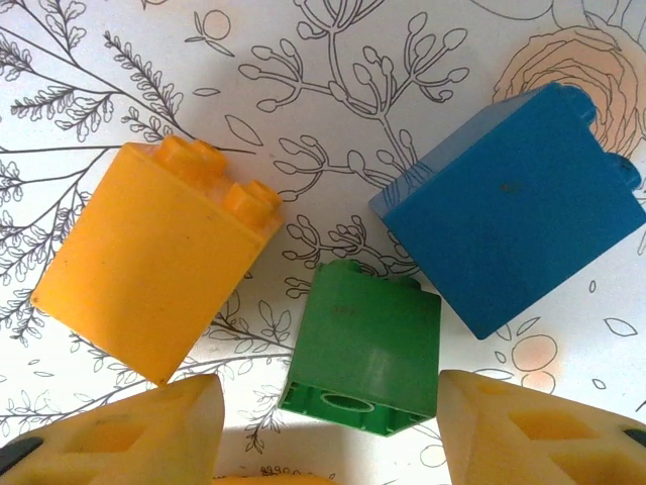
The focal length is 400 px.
If the orange brick at [151, 268] were shoved to the right across the picture, would it head toward the edge or the middle? Answer: The middle.
Which direction, right or left, should a viewer glance to move from the green brick at [363, 344] over to the blue brick at [514, 207] in this picture? Answer: Right.
A tight bounding box around the green brick at [363, 344] must grow to also include the blue brick at [514, 207]. Which side edge has to be pushed outward, the right or left one? Answer: Right.
Scanning this image right to left, as in Arabic, would you reach the orange brick at [151, 268] after or before the centre? Answer: After.
